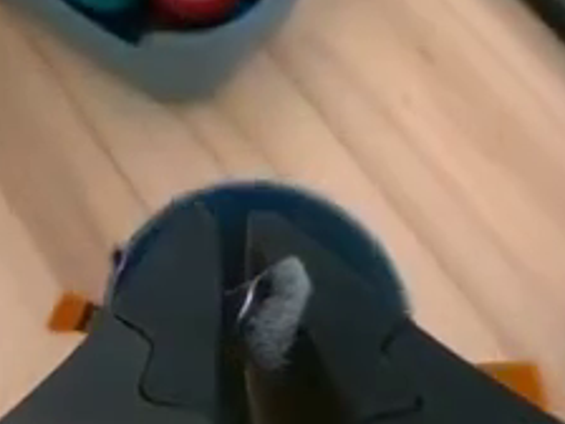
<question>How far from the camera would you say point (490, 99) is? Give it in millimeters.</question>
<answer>Roughly 414mm.</answer>
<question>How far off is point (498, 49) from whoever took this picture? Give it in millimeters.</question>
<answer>Roughly 426mm.</answer>
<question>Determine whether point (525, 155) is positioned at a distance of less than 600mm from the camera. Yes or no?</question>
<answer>Yes.</answer>
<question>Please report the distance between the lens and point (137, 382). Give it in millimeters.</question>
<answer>Roughly 64mm.</answer>
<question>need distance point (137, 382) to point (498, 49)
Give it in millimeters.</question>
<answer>Roughly 393mm.</answer>
